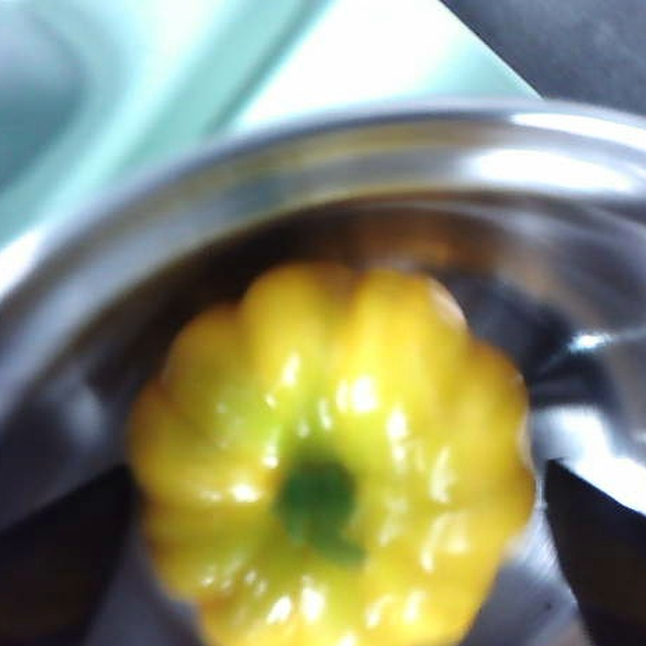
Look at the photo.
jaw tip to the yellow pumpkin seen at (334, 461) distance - 0.027 meters
